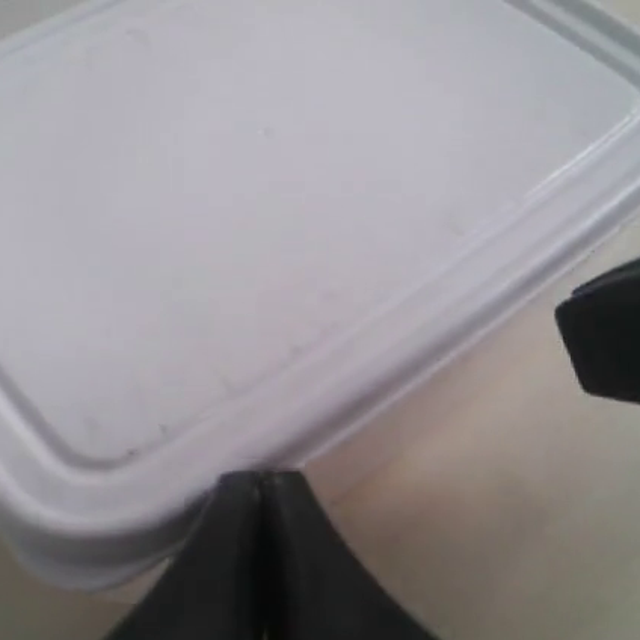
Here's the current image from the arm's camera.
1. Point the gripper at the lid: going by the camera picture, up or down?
Up.
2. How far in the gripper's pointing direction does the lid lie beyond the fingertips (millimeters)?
Roughly 42mm.
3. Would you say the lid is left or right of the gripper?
Left.
